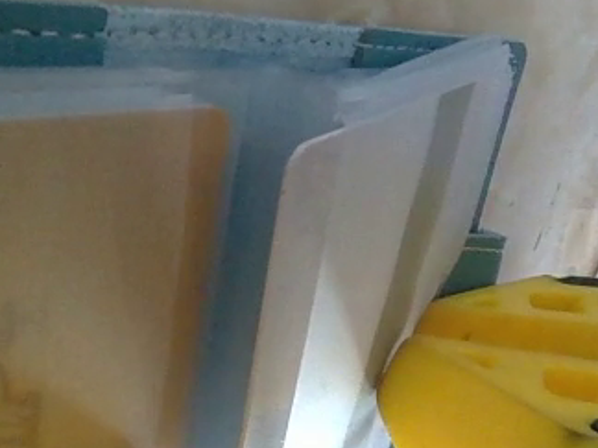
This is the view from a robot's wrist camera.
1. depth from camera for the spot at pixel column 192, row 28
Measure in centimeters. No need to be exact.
Approximately 8 centimeters
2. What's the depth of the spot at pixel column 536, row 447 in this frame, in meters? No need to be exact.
Approximately 0.10 meters
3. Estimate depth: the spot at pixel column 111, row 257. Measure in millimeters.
Approximately 71 millimeters
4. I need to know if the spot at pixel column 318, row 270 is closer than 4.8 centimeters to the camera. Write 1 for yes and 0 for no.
0
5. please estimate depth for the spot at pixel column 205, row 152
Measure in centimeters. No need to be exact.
Approximately 8 centimeters
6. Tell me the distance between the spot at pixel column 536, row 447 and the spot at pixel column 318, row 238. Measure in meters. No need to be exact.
Approximately 0.05 meters
